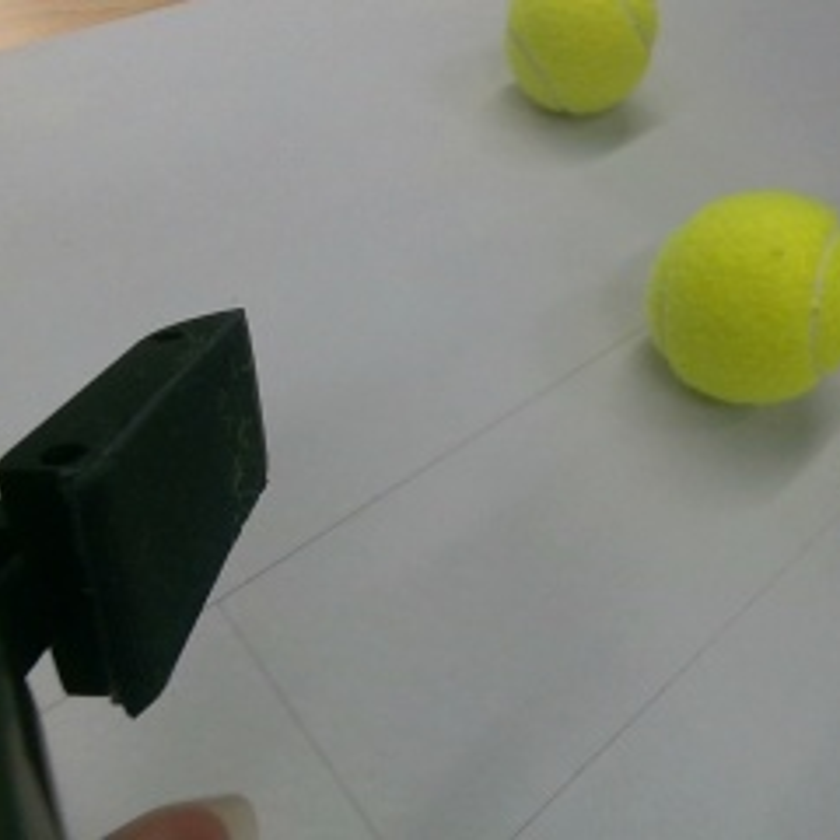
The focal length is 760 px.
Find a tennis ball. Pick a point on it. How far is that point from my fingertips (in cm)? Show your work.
Where the fingertips would meet: at (547, 387), depth ~ 10.8 cm
Tennis ball: at (757, 288), depth ~ 21.2 cm
Forward = object depth - fingertip depth = 21.2 - 10.8 = 10.4 cm
Right of the fingertips ~ 6.3 cm
Down from the fingertips ~ -3.2 cm
Straight-line distance = sqrt(forward**2 + right**2 + down**2) = sqrt(10.4**2 + 6.3**2 + (-3.2)**2) = 12.6 cm
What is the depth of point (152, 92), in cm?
33.4
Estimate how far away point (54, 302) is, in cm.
25.5
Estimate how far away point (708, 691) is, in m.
0.197
